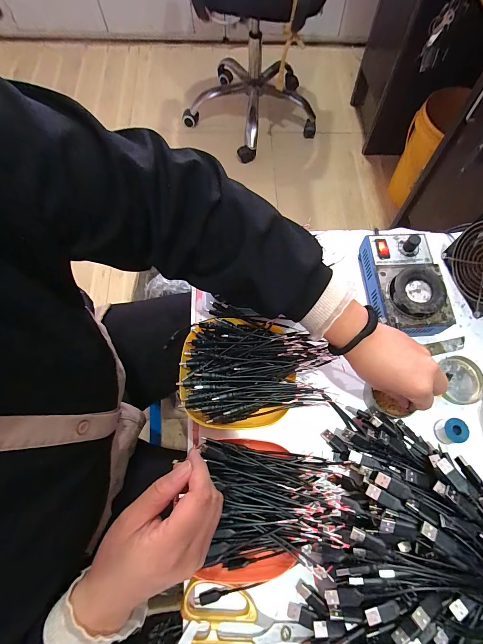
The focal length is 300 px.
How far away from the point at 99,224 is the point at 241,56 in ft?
5.772

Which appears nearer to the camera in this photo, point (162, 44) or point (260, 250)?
point (260, 250)

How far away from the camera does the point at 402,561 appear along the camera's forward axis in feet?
0.800

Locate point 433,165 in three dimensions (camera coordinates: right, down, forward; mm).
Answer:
(562, -435, 874)

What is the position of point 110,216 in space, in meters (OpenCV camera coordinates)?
(-0.097, -0.076, 0.250)

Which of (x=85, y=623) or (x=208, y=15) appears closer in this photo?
(x=85, y=623)

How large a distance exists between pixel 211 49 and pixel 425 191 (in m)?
1.318

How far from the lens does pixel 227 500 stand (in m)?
0.290

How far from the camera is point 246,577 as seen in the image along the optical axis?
281 millimetres

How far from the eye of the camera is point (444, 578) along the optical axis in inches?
9.18

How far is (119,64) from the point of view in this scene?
4.827 feet

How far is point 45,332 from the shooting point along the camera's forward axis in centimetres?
24.4

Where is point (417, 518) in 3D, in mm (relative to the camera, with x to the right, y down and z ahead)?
(171, 192, 256)

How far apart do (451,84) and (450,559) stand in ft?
4.178

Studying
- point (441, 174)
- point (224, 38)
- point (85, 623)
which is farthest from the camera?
point (224, 38)

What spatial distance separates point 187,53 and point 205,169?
65.46 inches

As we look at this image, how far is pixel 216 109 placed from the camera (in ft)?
4.446

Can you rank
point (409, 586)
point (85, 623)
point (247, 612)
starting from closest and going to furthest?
point (85, 623) → point (409, 586) → point (247, 612)

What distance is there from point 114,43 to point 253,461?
1.819 m

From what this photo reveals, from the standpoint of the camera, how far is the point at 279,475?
303mm

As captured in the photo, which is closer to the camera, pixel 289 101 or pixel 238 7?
pixel 238 7

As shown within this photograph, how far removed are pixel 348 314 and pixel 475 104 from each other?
74.4 cm

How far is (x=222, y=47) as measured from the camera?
5.164ft
